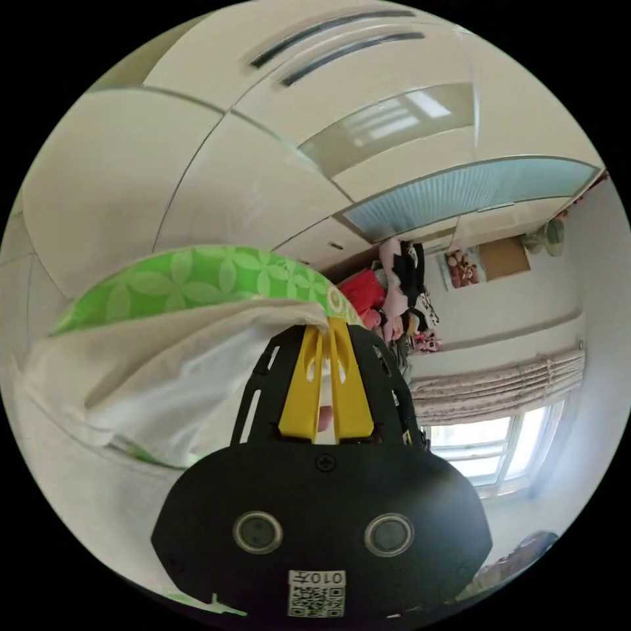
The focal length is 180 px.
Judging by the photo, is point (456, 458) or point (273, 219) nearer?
point (273, 219)

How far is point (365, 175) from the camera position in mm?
466

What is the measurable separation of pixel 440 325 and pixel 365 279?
1.413 meters

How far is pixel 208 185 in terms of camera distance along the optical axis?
1.154 feet

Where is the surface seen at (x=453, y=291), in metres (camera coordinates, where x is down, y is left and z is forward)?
(-0.351, -1.572, 1.776)

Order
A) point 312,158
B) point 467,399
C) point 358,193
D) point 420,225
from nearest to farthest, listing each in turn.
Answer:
point 312,158 < point 358,193 < point 420,225 < point 467,399

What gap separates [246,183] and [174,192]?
0.649 ft

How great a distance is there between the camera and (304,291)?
492 mm

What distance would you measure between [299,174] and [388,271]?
0.798 m

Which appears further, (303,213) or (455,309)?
(455,309)

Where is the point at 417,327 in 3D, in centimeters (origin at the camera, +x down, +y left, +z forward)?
(5.0, -100.0, 169.3)

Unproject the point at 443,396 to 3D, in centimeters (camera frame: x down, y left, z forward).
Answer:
(83.2, -140.5, 168.7)

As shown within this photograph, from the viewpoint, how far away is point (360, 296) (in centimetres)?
114.6

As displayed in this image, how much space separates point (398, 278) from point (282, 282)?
849 millimetres

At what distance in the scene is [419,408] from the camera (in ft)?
6.124

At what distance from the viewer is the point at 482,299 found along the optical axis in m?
1.585

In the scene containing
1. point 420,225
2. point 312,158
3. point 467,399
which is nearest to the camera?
point 312,158

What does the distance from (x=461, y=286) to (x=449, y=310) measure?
31.8 centimetres

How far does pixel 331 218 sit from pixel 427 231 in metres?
0.717

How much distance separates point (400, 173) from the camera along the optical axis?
0.459m

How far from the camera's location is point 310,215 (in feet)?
2.160

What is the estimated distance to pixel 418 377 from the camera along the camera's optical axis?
1996mm

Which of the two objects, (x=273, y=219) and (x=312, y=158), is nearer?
(x=312, y=158)
